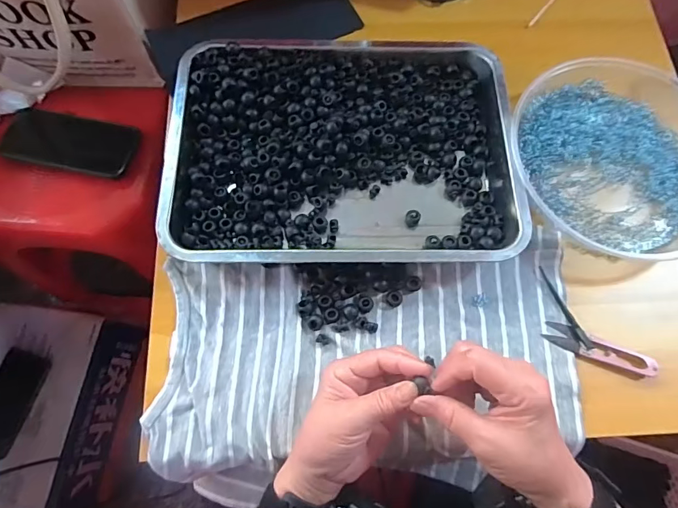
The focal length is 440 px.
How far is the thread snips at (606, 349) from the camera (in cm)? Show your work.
Edges: (544, 333), (654, 376)
Real span: about 11.1 cm
Span in the image = sqrt((654 - 544)^2 + (376 - 333)^2) = 118 px
Distance from the camera = focal length * real span / span in the image = 440 * 11.1 / 118 = 41.4 cm
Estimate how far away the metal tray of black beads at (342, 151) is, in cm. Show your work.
Edges: (158, 196), (526, 196)
Real span: about 37.9 cm
Span in the image = 526 - 158 = 368 px
Distance from the camera = focal length * real span / span in the image = 440 * 37.9 / 368 = 45.3 cm
